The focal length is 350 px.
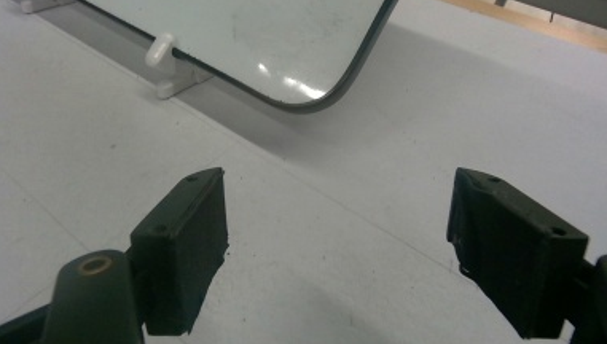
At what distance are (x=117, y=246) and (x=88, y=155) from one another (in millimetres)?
64

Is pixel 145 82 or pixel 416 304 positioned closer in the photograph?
pixel 416 304

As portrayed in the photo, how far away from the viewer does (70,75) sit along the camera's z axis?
23.3 centimetres

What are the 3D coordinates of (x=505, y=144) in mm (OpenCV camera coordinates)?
(130, -18, 221)

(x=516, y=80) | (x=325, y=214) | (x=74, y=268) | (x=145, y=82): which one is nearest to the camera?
(x=74, y=268)

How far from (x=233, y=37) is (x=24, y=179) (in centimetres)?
13.1

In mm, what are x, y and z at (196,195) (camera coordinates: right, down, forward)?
(-26, 6, 83)

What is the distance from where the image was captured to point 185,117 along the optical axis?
21.5cm

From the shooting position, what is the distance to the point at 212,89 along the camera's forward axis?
0.235 meters

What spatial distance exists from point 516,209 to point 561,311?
2.1cm

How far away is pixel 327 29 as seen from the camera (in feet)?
0.585

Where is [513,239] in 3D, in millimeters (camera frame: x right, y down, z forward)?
(45, 15, 74)

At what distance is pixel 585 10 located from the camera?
130.8cm

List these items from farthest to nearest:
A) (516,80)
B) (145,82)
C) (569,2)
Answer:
(569,2) → (516,80) → (145,82)

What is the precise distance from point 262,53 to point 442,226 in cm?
13.2

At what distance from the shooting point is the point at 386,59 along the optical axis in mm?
278

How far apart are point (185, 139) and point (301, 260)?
101 mm

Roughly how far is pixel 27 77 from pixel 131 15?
0.081m

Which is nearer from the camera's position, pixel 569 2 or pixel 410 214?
pixel 410 214

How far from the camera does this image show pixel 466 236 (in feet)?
0.293

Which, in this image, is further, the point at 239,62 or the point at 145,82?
the point at 145,82

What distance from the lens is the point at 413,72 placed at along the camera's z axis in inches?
10.55

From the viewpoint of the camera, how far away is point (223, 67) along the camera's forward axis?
19.6cm
